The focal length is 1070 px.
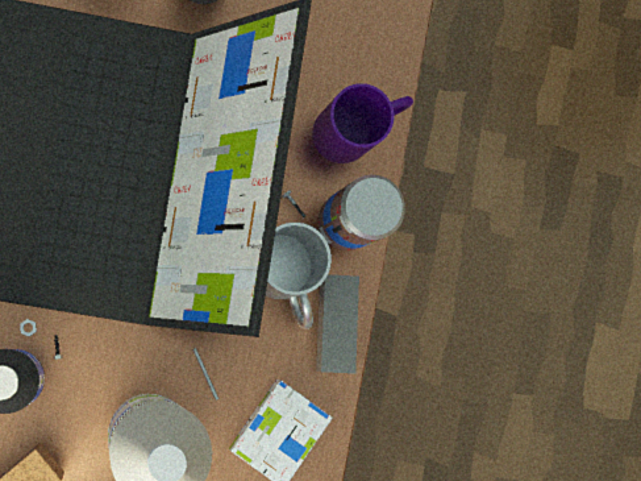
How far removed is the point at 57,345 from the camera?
111.8 centimetres

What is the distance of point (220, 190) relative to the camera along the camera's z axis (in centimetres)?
107.0

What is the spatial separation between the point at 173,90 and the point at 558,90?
1003 millimetres

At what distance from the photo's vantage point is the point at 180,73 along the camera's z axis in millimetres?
1171

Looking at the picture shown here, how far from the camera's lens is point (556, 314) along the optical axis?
1928mm

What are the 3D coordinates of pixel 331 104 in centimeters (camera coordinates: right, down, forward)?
(1.1, -14.1, 112.4)

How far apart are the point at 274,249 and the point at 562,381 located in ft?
2.980

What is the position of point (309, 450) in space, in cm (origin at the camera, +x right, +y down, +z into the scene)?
(-1.1, 22.3, 113.9)

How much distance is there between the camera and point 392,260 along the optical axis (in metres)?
1.878

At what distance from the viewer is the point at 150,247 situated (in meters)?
1.144

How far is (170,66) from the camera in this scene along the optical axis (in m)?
1.168

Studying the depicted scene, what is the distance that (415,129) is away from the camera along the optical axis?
1.911m

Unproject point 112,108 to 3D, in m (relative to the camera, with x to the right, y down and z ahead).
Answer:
(-0.225, -0.143, 1.150)

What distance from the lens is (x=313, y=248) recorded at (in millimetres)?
1151
